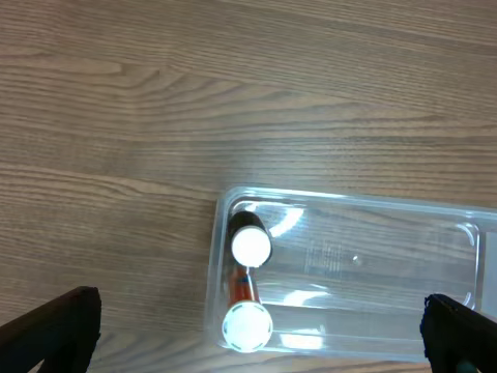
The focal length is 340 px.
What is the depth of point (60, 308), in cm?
7.8
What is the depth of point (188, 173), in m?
0.363
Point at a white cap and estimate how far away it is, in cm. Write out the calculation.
Position in the image: (249, 320)
Edges: (229, 345), (265, 308)
Apparent size = √((265 - 229)² + (345 - 308)²) = 52 px
Real size ≈ 2.7 cm
Distance = focal length × real size / apparent size = 340 × 2.7 / 52 = 17.7 cm
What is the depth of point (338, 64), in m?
0.386
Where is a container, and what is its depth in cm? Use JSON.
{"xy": [373, 252], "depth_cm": 38.0}
